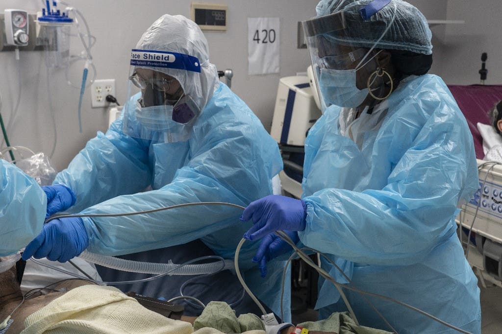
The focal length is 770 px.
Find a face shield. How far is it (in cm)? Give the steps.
Location: (341, 63)
Opposite edges: (316, 17), (362, 102)
Size in the image = sqrt((362 - 316)**2 + (102 - 17)**2) = 97 px
Real size ~ 23.1 cm
Distance from the camera = focal length * real size / size in the image = 770 * 23.1 / 97 = 183.4 cm
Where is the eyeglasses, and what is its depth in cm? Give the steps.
Location: (152, 83)
Opposite edges: (129, 79), (170, 85)
Size in the image = sqrt((170 - 129)**2 + (85 - 79)**2) = 41 px
Real size ~ 11.2 cm
Distance from the camera = focal length * real size / size in the image = 770 * 11.2 / 41 = 210.3 cm
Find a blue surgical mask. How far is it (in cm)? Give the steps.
Location: (342, 86)
Opposite edges: (319, 89), (367, 87)
Size in the image = sqrt((367 - 319)**2 + (89 - 87)**2) = 48 px
Real size ~ 11.5 cm
Distance from the camera = focal length * real size / size in the image = 770 * 11.5 / 48 = 184.5 cm
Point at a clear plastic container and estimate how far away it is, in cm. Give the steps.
Location: (57, 44)
Opposite edges: (55, 23), (58, 67)
Size in the image = sqrt((58 - 55)**2 + (67 - 23)**2) = 44 px
Real size ~ 15.9 cm
Distance from the camera = focal length * real size / size in the image = 770 * 15.9 / 44 = 278.2 cm
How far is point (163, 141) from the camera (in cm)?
215.4
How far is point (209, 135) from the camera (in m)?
2.047
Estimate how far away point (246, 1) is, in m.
3.323
